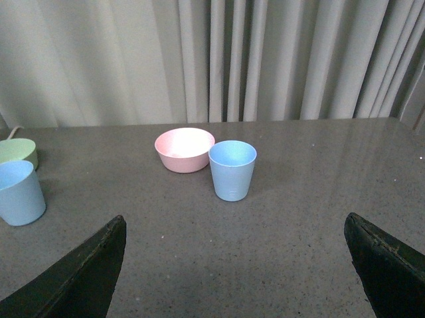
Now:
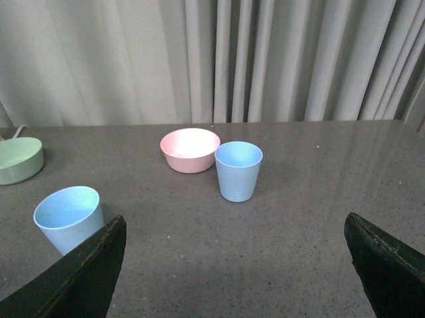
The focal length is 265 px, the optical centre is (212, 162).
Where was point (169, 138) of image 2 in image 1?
[163, 138]
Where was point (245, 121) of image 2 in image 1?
[240, 120]
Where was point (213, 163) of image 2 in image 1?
[208, 162]
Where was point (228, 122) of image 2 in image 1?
[224, 121]
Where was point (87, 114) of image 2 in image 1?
[83, 115]
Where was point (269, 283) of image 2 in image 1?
[263, 282]
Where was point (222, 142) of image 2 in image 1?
[216, 142]
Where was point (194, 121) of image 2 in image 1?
[189, 121]
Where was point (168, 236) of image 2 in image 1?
[162, 236]
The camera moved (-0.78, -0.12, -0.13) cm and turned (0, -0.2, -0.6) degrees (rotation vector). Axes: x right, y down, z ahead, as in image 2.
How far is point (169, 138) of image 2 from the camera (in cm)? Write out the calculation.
Match in image 1: (163, 138)
Lens distortion: small
With the camera's turn undone = (163, 138) rotated by (0, 0.2, 0.6) degrees = (164, 138)
Shift in x = 164 - 169 = -5 px, too small to triangulate
Depth by eye ≈ 55.3 cm
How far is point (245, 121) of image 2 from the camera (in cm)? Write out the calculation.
Match in image 1: (240, 120)
Lens distortion: small
With the camera's turn undone = (240, 120) rotated by (0, 0.2, 0.6) degrees = (241, 120)
Shift in x = 241 - 245 = -4 px, too small to triangulate
Depth by eye ≈ 72.1 cm
